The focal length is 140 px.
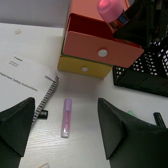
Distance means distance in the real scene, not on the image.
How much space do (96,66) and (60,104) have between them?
0.586ft

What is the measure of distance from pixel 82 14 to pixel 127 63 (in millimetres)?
166

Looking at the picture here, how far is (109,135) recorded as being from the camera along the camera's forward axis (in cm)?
10.6

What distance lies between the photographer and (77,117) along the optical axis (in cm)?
42.1

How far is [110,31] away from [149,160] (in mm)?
360

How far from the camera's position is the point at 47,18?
601 millimetres

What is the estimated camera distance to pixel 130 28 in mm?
270

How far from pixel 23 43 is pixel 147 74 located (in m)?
0.472

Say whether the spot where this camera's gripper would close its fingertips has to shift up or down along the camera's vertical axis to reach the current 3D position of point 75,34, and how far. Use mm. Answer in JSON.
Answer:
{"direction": "up", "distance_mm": 124}

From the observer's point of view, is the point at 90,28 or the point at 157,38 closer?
the point at 157,38

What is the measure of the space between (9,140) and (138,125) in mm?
79

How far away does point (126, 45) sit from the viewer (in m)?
0.316

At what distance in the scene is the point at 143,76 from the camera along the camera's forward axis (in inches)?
19.39

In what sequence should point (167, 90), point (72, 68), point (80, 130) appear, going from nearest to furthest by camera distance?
point (80, 130) < point (72, 68) < point (167, 90)

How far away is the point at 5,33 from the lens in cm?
52.0

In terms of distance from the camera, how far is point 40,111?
36.7cm

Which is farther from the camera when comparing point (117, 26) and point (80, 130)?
point (80, 130)

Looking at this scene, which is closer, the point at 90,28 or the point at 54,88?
the point at 90,28

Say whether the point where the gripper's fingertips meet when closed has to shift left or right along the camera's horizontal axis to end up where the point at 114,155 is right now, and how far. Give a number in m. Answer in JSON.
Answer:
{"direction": "right", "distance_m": 0.040}

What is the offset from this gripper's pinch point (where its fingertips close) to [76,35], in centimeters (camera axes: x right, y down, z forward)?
(0.3, -12.3, 14.7)

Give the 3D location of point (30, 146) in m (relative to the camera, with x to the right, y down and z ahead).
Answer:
(-0.138, 0.160, 0.337)

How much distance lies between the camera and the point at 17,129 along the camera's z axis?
9.8 centimetres

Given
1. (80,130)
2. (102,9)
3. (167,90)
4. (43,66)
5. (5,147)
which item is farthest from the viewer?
(167,90)

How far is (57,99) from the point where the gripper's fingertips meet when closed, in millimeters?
295

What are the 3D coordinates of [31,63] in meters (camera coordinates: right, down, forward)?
(-0.176, -0.069, 0.449)

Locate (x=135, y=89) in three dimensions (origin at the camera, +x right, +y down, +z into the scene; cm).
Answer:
(20.1, 2.1, 56.0)

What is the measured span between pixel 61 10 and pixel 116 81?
38.3cm
